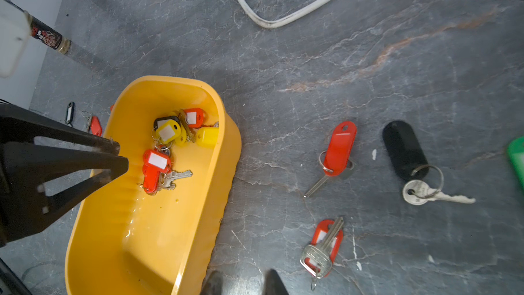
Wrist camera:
Q1. What direction, left or right, puts the gripper in line with the red tag at (339,147)?
a. right b. left
A1. a. right

Q2. How far do the arm's fingertips sit from the round-headed black-tagged key at (405,151)?
a. 16 centimetres b. 69 centimetres c. 143 centimetres d. 33 centimetres
A2. a. 16 centimetres

Q3. Starting from the current fingertip position, how should the arm move in the gripper frame to reach the red-tagged key at (194,114)?
a. left: 6 centimetres; up: 3 centimetres; forward: 18 centimetres b. left: 6 centimetres; down: 3 centimetres; forward: 18 centimetres c. right: 6 centimetres; down: 3 centimetres; forward: 18 centimetres d. right: 6 centimetres; up: 3 centimetres; forward: 18 centimetres
A3. a. left: 6 centimetres; up: 3 centimetres; forward: 18 centimetres

